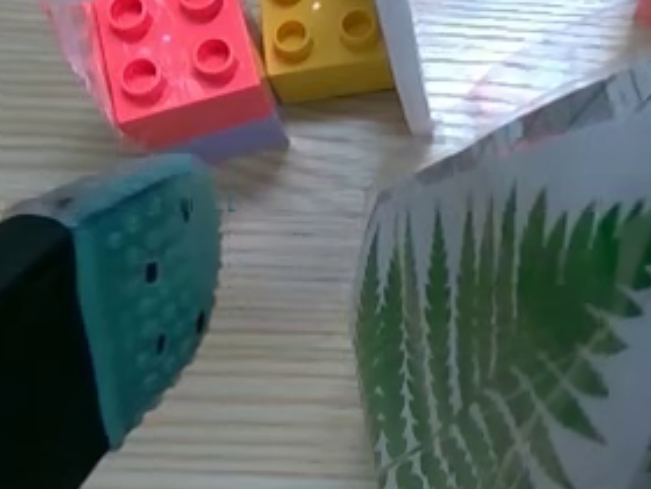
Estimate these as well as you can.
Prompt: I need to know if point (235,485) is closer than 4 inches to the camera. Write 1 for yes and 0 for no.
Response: 0

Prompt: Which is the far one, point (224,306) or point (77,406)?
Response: point (224,306)

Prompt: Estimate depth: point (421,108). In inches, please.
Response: 8.6

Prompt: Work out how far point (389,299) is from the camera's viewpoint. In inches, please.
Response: 5.7

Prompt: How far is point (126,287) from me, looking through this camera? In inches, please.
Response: 4.9

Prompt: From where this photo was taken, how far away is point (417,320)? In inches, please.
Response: 5.3

